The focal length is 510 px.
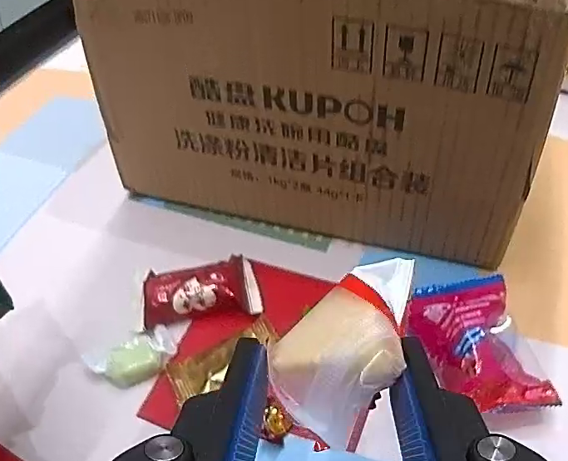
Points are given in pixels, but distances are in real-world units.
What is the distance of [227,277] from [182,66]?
0.337ft

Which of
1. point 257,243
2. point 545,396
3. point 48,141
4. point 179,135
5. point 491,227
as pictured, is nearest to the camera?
point 545,396

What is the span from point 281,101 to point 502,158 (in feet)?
0.33

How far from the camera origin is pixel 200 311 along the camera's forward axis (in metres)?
0.25

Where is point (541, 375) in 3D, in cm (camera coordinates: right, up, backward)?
(12.1, -7.0, -21.4)

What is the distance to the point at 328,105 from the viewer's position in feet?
0.71

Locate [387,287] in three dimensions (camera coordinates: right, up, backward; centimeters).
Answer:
(2.5, -1.4, -12.3)

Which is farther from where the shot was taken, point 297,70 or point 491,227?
point 491,227

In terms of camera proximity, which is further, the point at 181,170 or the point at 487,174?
the point at 181,170

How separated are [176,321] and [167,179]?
8.7 centimetres

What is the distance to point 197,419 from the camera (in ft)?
0.29

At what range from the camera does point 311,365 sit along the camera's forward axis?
0.11 metres

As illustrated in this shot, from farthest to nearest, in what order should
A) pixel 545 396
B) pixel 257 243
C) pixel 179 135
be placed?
pixel 257 243
pixel 179 135
pixel 545 396

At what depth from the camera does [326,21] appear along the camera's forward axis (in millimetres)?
188

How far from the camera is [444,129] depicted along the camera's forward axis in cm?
20.6

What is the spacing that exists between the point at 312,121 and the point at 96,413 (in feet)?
0.55

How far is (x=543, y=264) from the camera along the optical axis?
0.26 metres

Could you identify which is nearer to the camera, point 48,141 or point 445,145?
point 445,145

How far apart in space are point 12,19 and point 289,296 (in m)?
1.39

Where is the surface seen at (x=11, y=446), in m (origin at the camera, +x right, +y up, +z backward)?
(-0.131, -0.102, -0.203)

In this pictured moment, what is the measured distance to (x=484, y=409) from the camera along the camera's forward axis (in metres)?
0.18

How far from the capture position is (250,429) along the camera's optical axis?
9.6cm

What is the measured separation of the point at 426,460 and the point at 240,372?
43 millimetres
